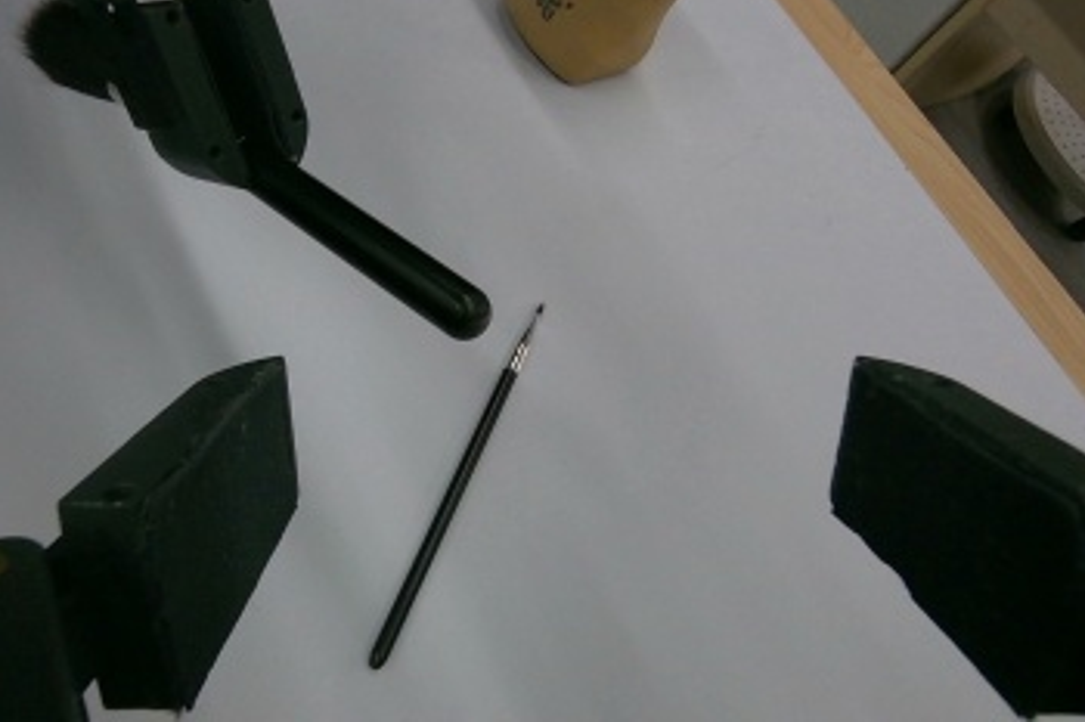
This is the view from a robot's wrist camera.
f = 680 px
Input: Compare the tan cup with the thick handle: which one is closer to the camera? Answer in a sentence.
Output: Weighing the tan cup against the thick handle for camera distance, the nearer is the thick handle.
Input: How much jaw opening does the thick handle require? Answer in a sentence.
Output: To grasp the thick handle, the gripper must open about 1.1 centimeters.
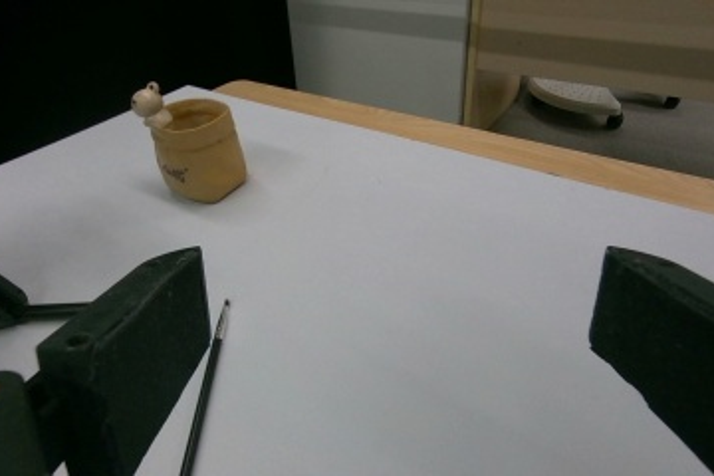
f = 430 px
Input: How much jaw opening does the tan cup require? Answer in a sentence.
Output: To grasp the tan cup, the gripper must open about 7.6 centimeters.
